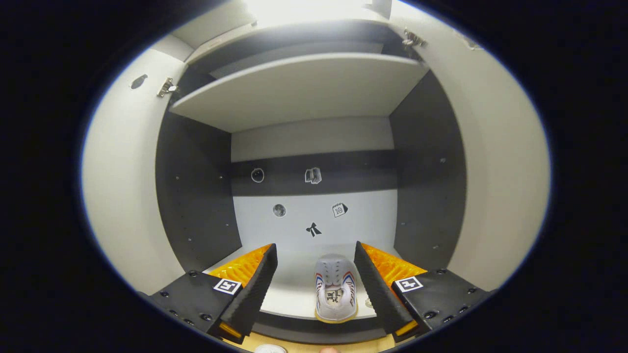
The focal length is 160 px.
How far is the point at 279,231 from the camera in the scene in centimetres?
42.7

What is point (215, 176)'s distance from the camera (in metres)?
0.375

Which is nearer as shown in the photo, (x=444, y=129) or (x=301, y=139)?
(x=444, y=129)

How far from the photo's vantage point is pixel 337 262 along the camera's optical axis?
1.038 ft

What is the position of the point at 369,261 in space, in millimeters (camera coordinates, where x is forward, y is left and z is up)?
(105, -43, -73)

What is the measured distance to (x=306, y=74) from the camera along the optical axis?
0.652 ft

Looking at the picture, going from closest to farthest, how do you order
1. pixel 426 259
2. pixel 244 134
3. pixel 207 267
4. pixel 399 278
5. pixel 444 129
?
pixel 399 278 → pixel 444 129 → pixel 426 259 → pixel 207 267 → pixel 244 134

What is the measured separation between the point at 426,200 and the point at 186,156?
1.665 ft

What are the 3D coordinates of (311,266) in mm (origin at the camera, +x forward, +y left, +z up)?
(361, 10, -260)

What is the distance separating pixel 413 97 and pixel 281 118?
321 millimetres

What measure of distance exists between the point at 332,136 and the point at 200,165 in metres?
0.355

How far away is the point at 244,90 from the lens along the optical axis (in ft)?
0.722

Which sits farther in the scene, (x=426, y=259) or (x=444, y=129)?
(x=426, y=259)

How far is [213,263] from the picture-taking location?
11.80 inches

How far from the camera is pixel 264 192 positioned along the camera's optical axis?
42.7 centimetres

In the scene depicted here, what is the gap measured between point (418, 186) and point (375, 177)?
0.140 m

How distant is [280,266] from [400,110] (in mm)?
536

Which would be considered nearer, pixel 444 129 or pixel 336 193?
pixel 444 129

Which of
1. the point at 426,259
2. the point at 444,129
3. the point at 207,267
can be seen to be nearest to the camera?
the point at 444,129

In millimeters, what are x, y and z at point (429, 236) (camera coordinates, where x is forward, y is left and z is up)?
(206, -200, -112)

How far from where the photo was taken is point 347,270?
27.5cm

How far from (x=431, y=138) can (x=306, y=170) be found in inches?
12.03

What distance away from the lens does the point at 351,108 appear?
337 millimetres
